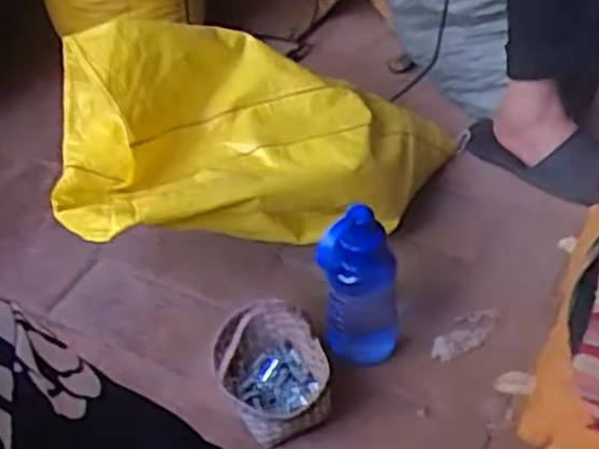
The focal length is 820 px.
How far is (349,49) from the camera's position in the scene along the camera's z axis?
1386mm

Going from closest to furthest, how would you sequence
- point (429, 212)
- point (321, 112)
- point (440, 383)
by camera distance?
1. point (440, 383)
2. point (321, 112)
3. point (429, 212)

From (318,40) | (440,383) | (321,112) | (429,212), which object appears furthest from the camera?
(318,40)

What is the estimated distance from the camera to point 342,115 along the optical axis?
3.448 feet

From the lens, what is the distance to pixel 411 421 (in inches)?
36.55

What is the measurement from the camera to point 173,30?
3.105ft

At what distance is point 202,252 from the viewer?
114.1 centimetres

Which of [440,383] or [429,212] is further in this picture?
[429,212]

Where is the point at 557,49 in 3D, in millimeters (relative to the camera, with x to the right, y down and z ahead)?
(342, -232, 1092)

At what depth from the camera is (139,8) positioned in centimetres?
120.9

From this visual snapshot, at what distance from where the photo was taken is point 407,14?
128.6 centimetres

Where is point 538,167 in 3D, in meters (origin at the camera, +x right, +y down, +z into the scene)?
(0.347, -0.083, 1.192)

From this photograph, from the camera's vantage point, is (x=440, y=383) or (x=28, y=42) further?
(x=28, y=42)

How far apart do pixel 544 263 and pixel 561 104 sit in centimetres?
25.2

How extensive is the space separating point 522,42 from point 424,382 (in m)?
0.506

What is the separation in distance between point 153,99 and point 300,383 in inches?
14.81

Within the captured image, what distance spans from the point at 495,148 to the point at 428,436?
0.500m

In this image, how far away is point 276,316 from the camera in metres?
0.970

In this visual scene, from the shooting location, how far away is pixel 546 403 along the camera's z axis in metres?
0.662

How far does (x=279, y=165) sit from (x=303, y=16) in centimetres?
59.1

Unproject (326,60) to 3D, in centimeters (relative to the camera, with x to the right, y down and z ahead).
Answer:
(4.5, -27.9, 140.1)

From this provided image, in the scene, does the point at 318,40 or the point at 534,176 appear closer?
the point at 534,176

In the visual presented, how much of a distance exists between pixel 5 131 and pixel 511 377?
0.804 metres
